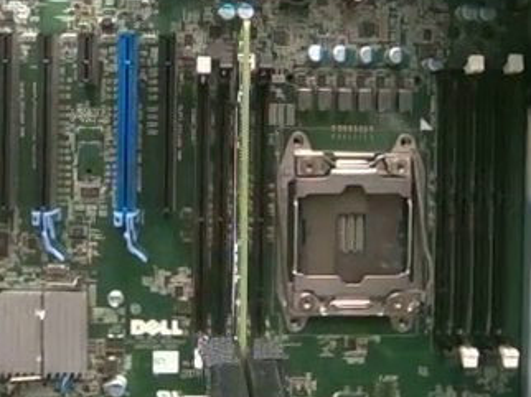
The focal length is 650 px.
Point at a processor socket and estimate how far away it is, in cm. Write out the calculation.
Position in the image: (348, 228)
Opposite edges: (352, 152), (352, 315)
Apparent size = 315 - 152 = 163 px
Physical size ~ 8.4 cm
Depth = focal length * physical size / apparent size = 650 * 8.4 / 163 = 33.5 cm
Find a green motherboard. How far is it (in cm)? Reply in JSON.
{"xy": [129, 277], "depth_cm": 33.7}
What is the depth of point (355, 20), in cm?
33.9
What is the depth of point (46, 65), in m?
0.328
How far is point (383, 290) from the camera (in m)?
0.334
